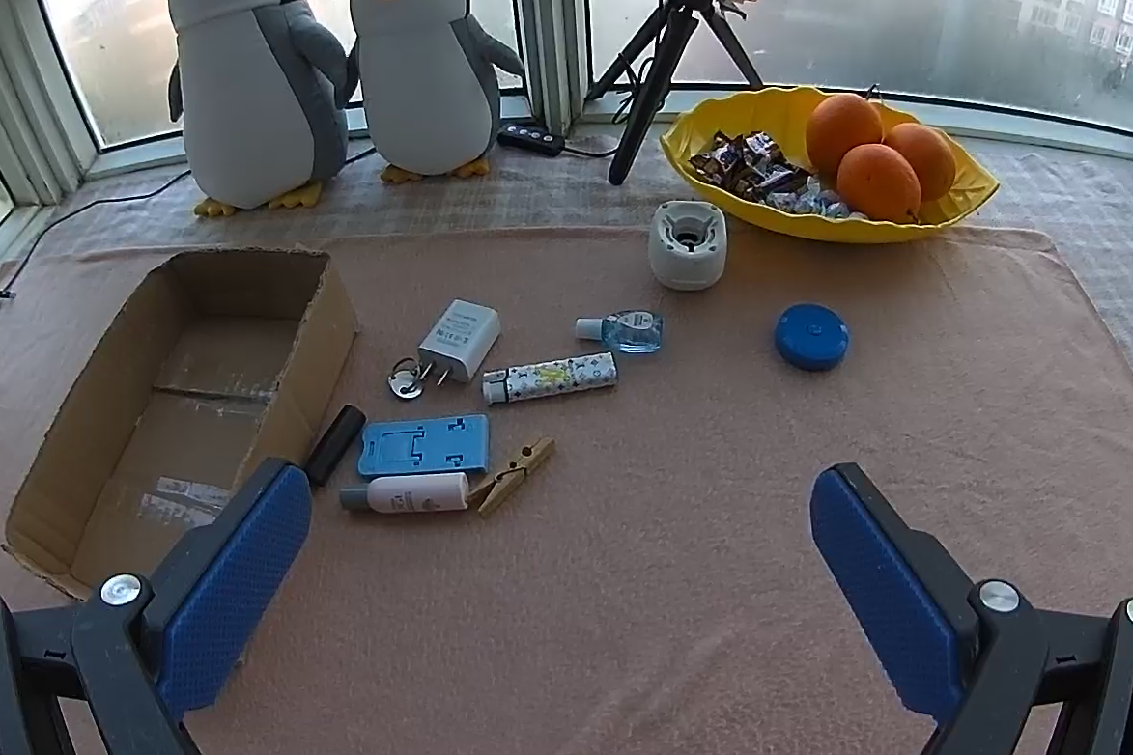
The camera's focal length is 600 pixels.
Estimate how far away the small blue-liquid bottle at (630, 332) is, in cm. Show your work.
Actual size ~ 5.7 cm
Edges: (575, 332), (663, 332)
Apparent size = 663 - 575 = 88 px
Distance = focal length * actual size / apparent size = 600 * 5.7 / 88 = 38.9 cm
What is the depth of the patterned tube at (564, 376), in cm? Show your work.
Actual size ~ 8.3 cm
Edges: (481, 389), (616, 368)
Apparent size = sqrt((616 - 481)**2 + (389 - 368)**2) = 137 px
Distance = focal length * actual size / apparent size = 600 * 8.3 / 137 = 36.4 cm
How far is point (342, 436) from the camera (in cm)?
33.5
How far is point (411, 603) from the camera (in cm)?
27.0
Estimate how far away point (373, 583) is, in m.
0.279
